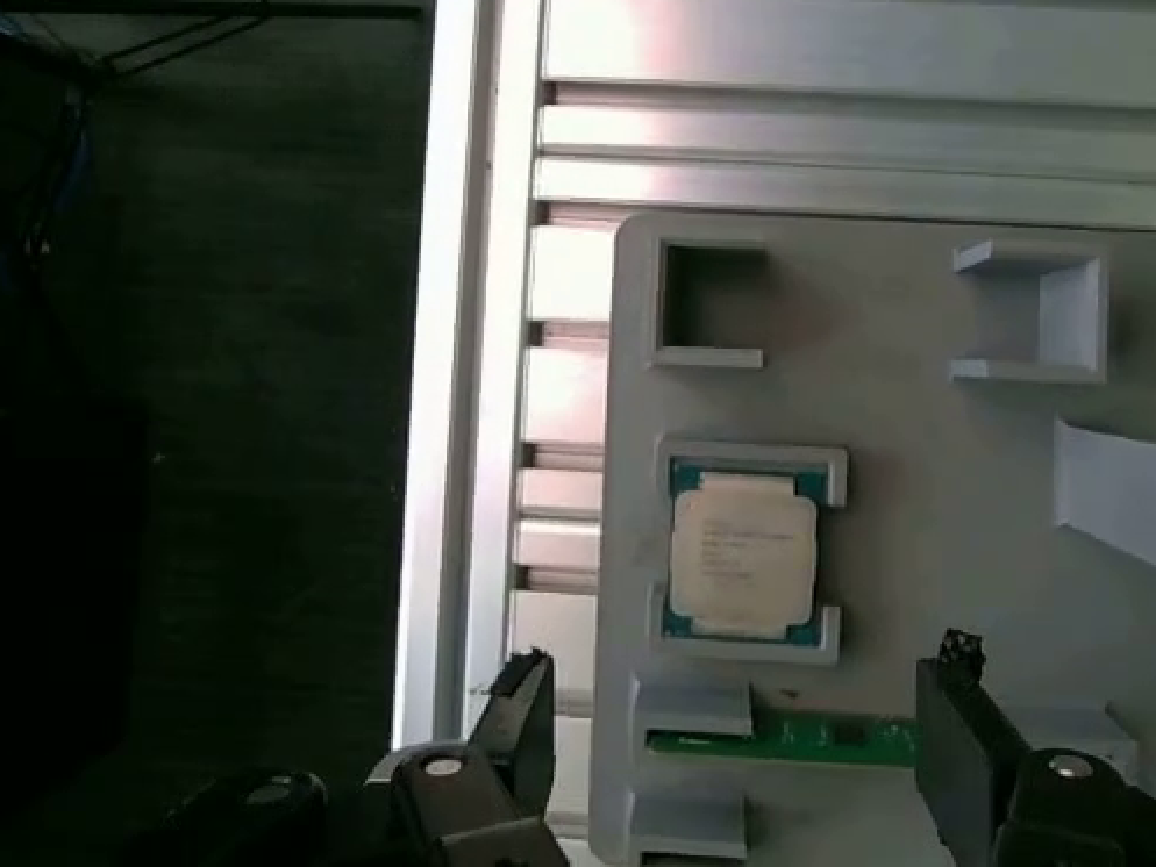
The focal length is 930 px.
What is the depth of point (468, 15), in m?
0.31
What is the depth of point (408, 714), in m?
0.30
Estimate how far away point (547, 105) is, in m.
0.31
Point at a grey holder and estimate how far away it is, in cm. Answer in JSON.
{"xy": [1045, 291], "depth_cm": 28.4}
